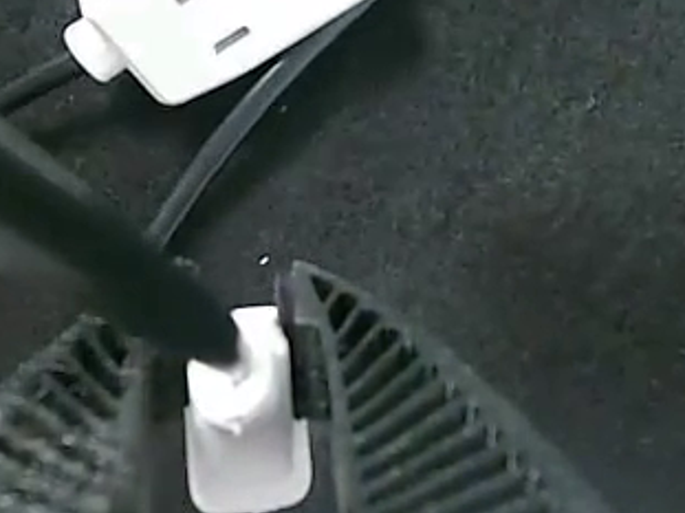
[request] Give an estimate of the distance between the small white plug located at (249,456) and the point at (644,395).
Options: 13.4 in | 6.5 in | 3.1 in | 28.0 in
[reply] 3.1 in
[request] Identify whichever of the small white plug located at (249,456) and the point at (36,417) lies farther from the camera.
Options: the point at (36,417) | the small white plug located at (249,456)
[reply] the small white plug located at (249,456)
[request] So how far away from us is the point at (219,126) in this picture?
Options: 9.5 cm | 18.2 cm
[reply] 18.2 cm
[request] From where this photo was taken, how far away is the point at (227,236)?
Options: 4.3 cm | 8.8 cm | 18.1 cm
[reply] 18.1 cm
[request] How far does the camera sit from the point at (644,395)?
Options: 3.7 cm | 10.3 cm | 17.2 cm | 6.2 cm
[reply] 17.2 cm
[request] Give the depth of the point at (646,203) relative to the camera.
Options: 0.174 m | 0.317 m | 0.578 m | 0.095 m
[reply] 0.174 m
